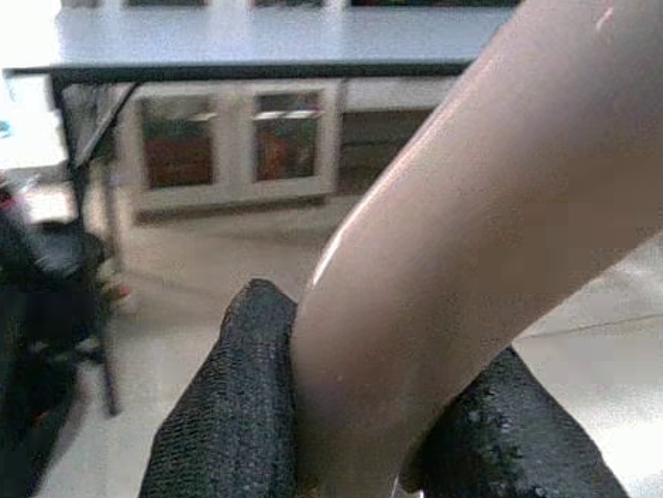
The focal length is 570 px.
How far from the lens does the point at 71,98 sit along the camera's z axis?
0.85 meters

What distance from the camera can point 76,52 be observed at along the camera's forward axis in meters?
0.85

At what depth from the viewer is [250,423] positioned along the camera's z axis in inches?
2.21

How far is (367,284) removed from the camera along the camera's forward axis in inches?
2.44

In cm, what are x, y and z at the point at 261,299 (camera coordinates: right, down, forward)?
(-1.0, 0.7, 7.7)

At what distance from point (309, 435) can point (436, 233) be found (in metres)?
0.03

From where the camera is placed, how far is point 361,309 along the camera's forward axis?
0.06 meters

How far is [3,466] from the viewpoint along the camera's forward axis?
838 millimetres

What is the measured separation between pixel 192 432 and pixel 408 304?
0.083 feet

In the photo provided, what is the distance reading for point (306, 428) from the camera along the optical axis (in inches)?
2.74

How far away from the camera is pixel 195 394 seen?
0.06 meters

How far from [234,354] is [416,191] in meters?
0.03

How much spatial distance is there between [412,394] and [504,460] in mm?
12

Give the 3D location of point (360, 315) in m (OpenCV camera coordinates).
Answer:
(0.003, 0.007, 0.062)

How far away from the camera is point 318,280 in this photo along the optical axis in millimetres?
70

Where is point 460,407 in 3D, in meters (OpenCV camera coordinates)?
(0.014, 0.017, 0.063)
